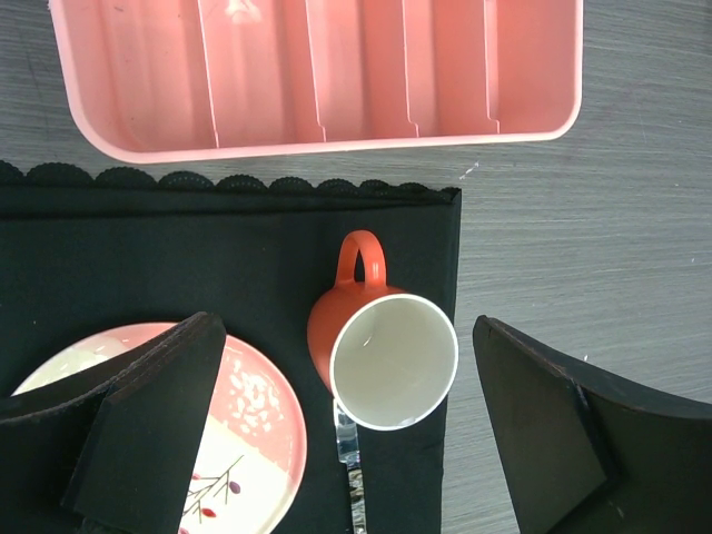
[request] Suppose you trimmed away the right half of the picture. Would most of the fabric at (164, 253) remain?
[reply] Yes.
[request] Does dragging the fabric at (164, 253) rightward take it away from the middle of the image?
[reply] No.
